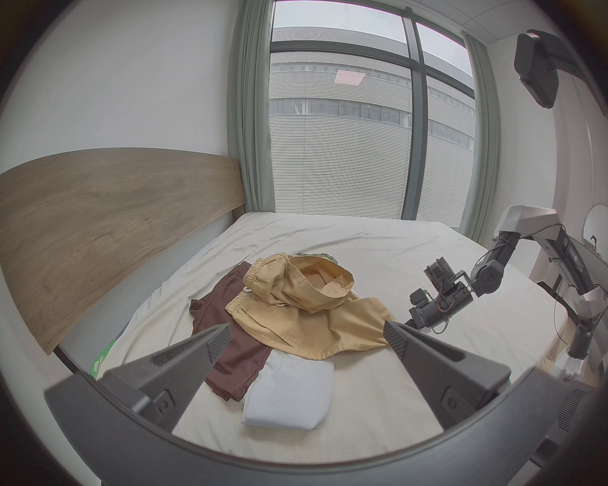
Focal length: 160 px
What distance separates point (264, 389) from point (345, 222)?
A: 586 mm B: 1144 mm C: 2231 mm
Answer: B: 1144 mm
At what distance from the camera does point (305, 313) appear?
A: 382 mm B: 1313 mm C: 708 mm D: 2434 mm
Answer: A: 382 mm
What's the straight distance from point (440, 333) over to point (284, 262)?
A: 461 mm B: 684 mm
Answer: A: 461 mm
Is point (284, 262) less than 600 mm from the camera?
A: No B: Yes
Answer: B: Yes
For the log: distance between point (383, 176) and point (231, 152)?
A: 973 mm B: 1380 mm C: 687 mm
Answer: B: 1380 mm
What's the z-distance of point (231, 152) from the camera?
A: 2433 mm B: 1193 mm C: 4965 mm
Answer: B: 1193 mm
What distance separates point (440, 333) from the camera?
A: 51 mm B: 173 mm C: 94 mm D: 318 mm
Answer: D: 318 mm
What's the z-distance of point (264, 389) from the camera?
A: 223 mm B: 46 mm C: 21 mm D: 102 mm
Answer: A: 223 mm
